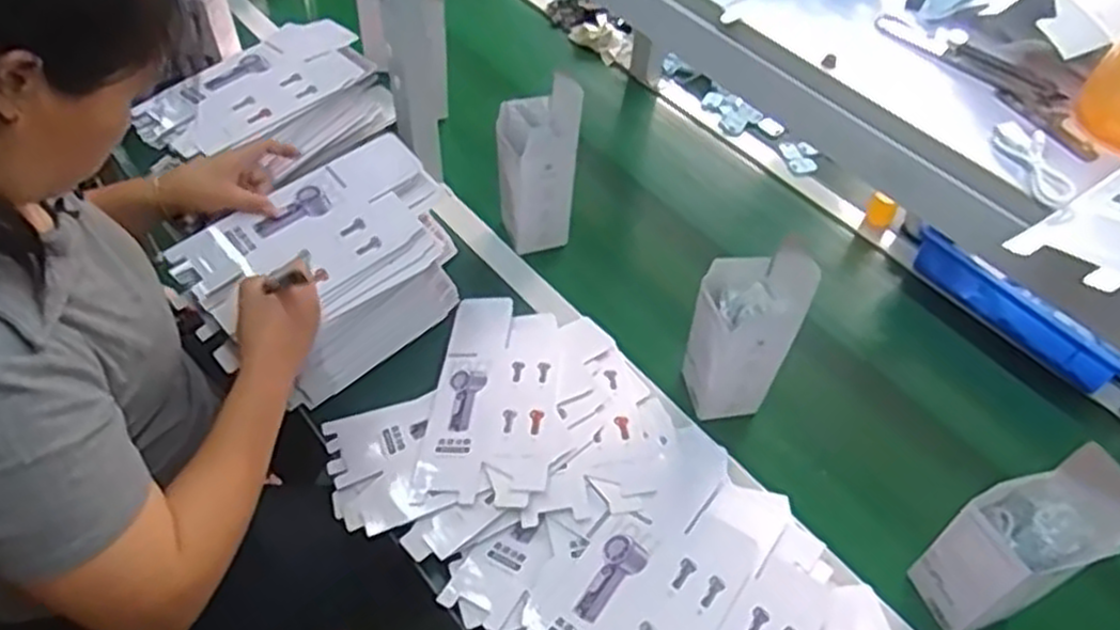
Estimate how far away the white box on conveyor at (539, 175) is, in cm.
100.6
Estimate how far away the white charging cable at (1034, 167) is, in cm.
48.1
